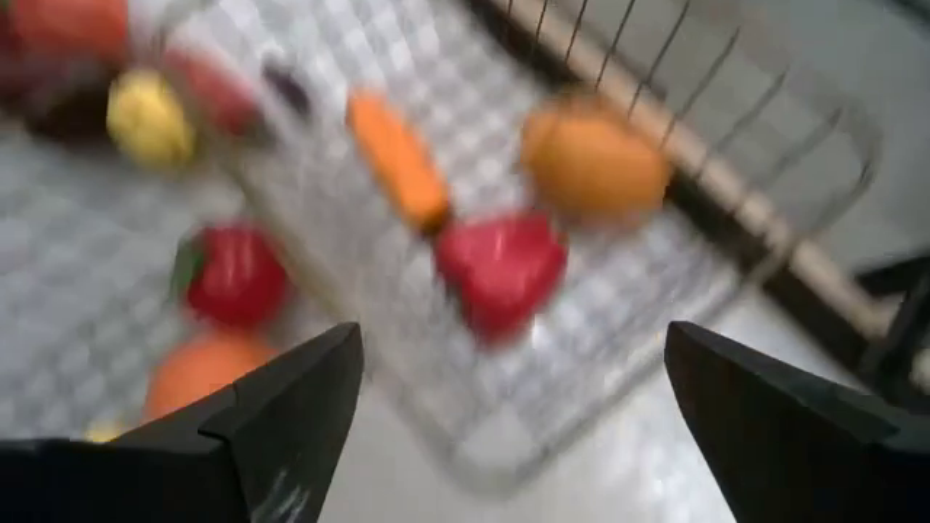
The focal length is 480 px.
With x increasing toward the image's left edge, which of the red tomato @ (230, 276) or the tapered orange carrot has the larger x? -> The red tomato.
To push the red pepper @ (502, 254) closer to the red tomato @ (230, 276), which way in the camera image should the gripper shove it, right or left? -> Left.
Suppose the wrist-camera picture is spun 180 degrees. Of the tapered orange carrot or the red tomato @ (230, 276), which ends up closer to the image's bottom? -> The tapered orange carrot.
